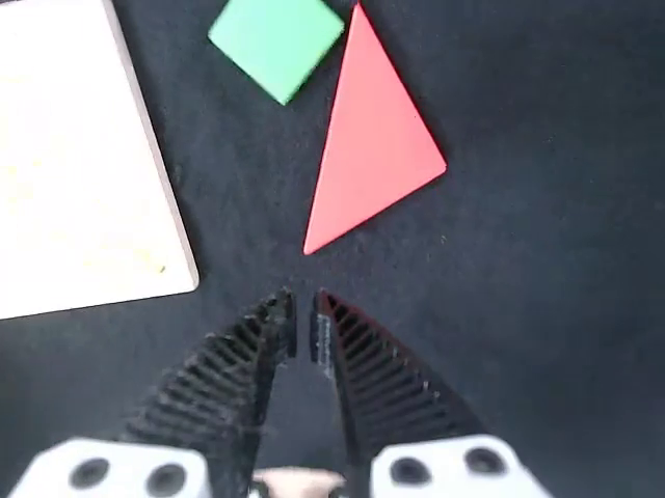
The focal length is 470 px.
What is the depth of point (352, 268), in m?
0.220
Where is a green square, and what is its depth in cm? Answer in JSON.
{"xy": [277, 38], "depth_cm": 17.4}
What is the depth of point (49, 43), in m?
0.185
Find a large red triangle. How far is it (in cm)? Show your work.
Position in the image: (381, 155)
Edge pixels: (329, 128), (438, 151)
Apparent span = √((438 - 329)² + (151 - 128)²) = 111 px
Actual span ≈ 4.6 cm
Distance = focal length × actual span / apparent span = 470 × 4.6 / 111 = 19.5 cm
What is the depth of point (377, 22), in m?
0.177
